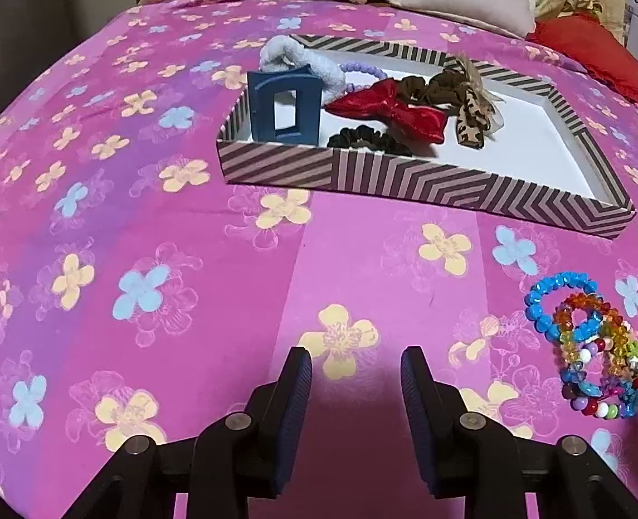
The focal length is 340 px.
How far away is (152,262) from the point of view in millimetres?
200

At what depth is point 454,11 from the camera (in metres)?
0.671

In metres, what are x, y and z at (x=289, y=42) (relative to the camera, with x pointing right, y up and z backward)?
(-0.030, 0.184, -0.250)

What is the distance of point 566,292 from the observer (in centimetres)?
18.8

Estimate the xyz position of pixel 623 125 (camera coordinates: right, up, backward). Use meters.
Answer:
(0.497, 0.234, -0.367)

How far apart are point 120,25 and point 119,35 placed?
0.192 feet

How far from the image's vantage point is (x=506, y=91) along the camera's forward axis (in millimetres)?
338

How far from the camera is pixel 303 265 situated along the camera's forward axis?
200 mm

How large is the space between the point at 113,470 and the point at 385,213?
0.674ft

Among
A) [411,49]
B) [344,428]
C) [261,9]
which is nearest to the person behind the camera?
[344,428]

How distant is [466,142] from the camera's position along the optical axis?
0.877 feet

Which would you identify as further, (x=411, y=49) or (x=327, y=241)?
(x=411, y=49)

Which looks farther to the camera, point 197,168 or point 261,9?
point 261,9

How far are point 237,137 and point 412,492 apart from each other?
9.87 inches

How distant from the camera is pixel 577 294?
0.183 m

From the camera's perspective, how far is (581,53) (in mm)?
511

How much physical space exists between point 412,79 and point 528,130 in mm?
139

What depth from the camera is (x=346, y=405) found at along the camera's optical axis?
154 millimetres

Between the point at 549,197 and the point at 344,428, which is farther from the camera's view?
the point at 549,197

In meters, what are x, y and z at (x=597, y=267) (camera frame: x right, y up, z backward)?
(0.212, -0.005, -0.200)

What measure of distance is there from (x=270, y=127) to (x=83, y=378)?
0.206m

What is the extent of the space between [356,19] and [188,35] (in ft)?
0.946

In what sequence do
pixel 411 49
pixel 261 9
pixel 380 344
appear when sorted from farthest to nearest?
pixel 261 9
pixel 411 49
pixel 380 344
